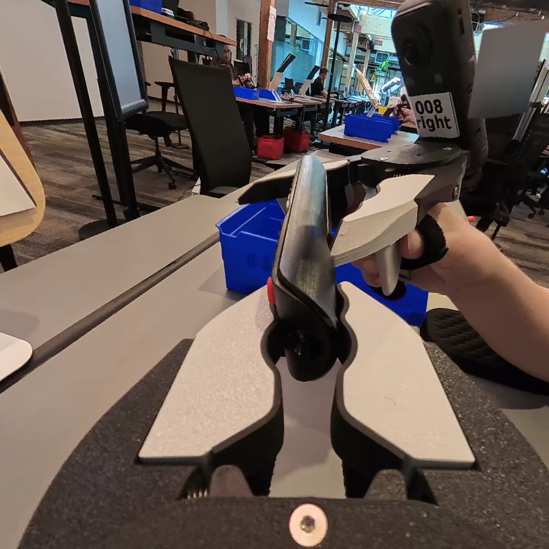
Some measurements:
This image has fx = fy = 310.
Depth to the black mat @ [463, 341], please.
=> 0.377 meters
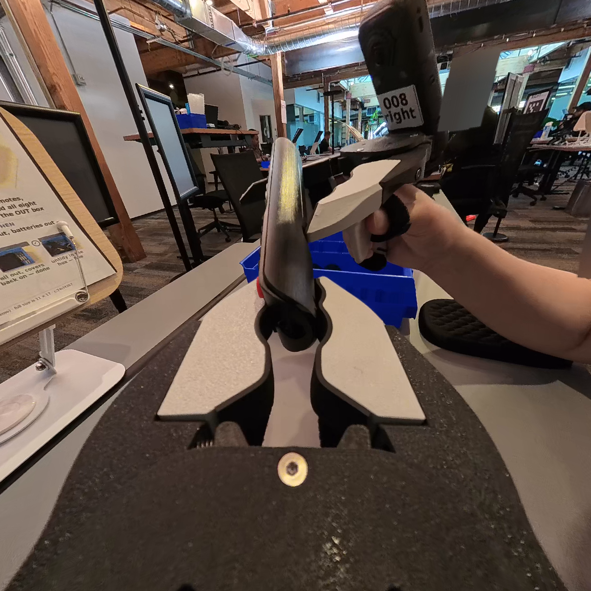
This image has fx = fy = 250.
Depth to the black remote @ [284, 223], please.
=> 0.115 meters
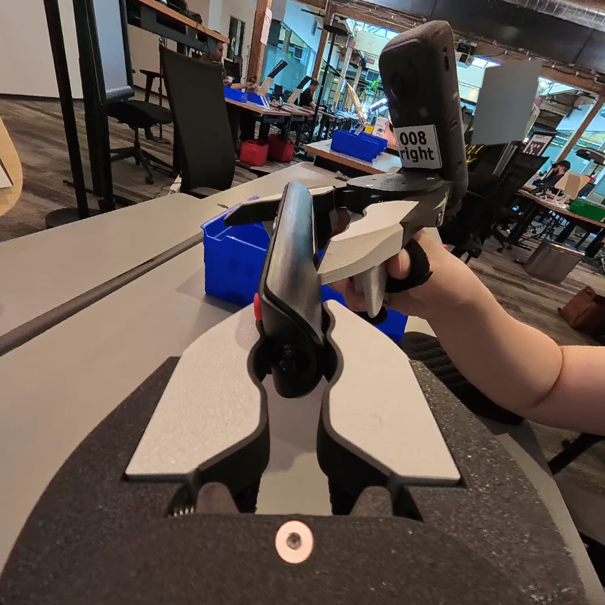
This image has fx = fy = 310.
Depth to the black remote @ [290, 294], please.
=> 0.097 meters
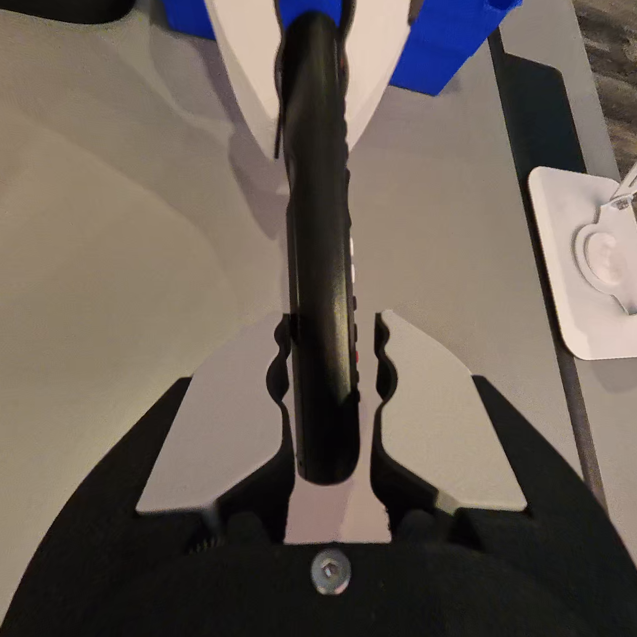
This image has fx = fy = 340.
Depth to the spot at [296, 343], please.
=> 0.128 meters
